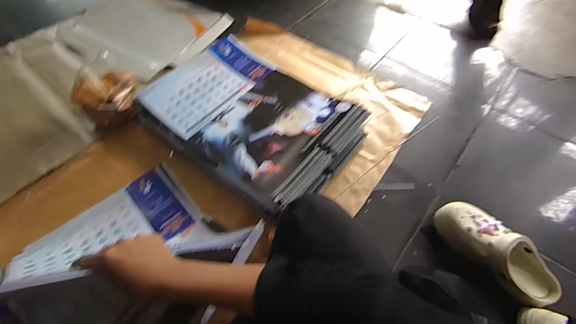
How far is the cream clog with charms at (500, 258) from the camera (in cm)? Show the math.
Opposite edges: (441, 206), (559, 300)
Real size: about 33.6 cm
Size in the image = sqrt((559 - 441)^2 + (300 - 206)^2) = 151 px
Focal length: about 290 px
Depth = focal length * real size / size in the image = 290 * 33.6 / 151 = 64.5 cm
